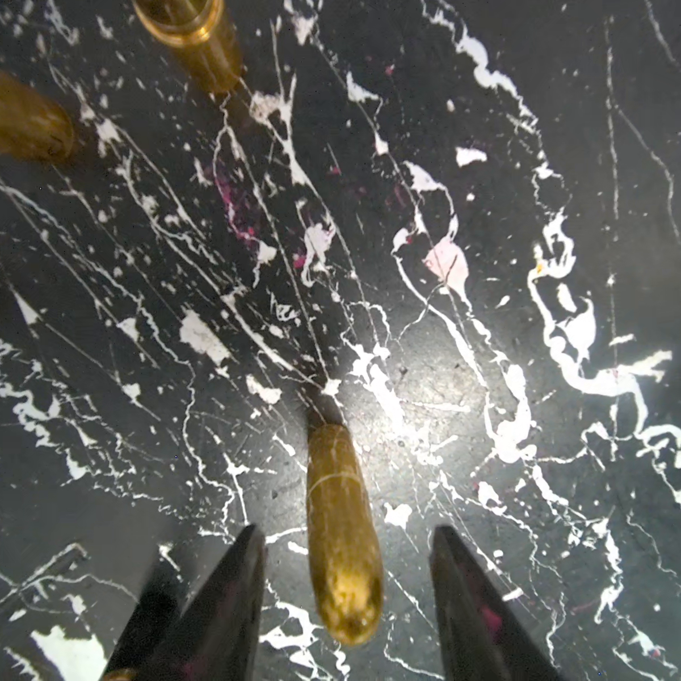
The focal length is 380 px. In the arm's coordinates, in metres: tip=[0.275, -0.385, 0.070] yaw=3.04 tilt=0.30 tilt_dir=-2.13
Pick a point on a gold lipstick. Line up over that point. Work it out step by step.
Gold lipstick: at (335, 470)
Spot straight below the gripper: (354, 547)
Gap right in the image ≈ -0.002 m
Gap up in the image ≈ 0.005 m
Image right, in the arm's axes = (cos(yaw), sin(yaw)) = (cos(3.04), sin(3.04)) = (-0.995, 0.101)
Image up, in the arm's axes = (-sin(yaw), cos(yaw)) = (-0.101, -0.995)
Move = gap right * image right + gap up * image up = -0.002 * (-0.995, 0.101) + 0.005 * (-0.101, -0.995) = (0.001, -0.005) m
New position = tip + move = (0.275, -0.385) + (0.001, -0.005) = (0.276, -0.390) m
Length of the move = sqrt(0.001^2 + (-0.005)^2) = 0.005 m
Already lined up (within 0.02 m)? 0.005 < 0.02, so yes
